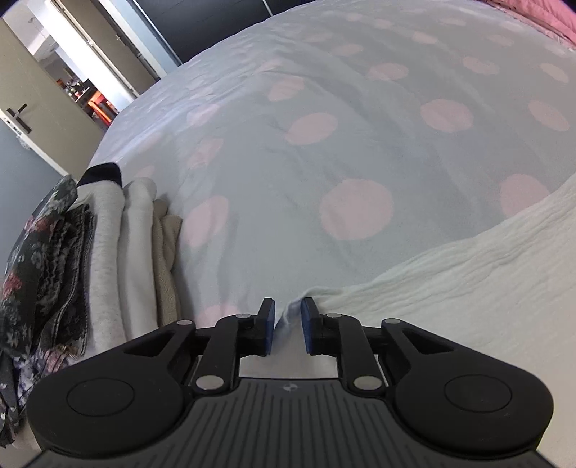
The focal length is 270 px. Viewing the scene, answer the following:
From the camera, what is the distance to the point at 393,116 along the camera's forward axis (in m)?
0.288

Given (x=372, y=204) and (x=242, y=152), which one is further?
(x=242, y=152)

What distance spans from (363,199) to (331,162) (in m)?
0.066

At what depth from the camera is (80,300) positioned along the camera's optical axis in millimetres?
153

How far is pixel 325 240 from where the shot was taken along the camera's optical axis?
0.240 m

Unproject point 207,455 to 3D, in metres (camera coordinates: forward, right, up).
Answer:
(0.036, -0.016, -0.041)

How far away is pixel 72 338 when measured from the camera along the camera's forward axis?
12.5 cm

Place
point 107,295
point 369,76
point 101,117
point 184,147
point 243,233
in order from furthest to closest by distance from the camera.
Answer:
point 101,117 > point 184,147 > point 369,76 > point 243,233 > point 107,295

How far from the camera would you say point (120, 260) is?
0.216 meters

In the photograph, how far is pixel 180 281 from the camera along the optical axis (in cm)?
28.3

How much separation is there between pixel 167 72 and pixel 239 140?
6.161ft

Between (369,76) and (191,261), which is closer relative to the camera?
(191,261)

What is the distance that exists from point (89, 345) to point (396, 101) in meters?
0.414

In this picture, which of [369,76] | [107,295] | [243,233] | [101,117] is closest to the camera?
[107,295]

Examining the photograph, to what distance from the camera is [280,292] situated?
9.06 inches

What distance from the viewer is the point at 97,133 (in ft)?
5.349

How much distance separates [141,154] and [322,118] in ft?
1.434

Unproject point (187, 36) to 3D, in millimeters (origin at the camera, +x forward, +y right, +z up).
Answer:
(1470, -781, 1521)

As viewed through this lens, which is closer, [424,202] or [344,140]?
[424,202]

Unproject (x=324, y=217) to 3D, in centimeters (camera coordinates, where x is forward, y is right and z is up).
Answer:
(25.3, 3.2, 2.1)

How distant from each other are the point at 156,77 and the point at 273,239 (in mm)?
3715

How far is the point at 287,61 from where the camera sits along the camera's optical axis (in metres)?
0.485

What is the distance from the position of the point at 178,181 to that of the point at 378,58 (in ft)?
1.325
